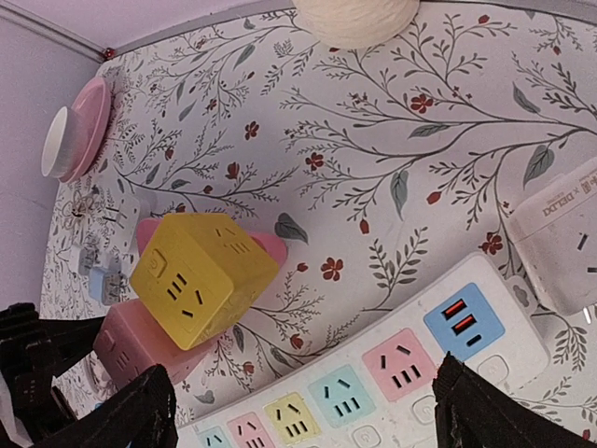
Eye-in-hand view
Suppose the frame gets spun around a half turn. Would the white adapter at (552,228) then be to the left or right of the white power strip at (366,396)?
left
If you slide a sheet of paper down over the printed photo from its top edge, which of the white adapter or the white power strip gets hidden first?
the white adapter
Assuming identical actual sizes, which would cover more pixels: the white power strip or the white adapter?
the white adapter
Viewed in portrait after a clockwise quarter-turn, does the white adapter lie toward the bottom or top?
bottom
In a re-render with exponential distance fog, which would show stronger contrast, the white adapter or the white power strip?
the white adapter
